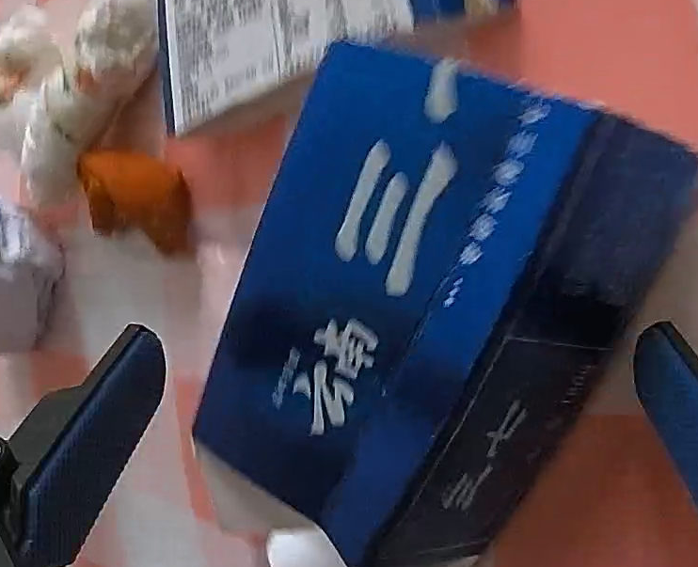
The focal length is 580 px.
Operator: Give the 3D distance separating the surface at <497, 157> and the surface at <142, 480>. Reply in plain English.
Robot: The distance separating the surface at <497, 157> and the surface at <142, 480> is roughly 195 millimetres.
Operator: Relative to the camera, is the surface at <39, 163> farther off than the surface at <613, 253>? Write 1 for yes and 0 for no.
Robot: 1
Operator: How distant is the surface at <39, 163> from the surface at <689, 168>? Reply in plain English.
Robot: The segment joining the surface at <689, 168> and the surface at <39, 163> has a length of 205 millimetres.
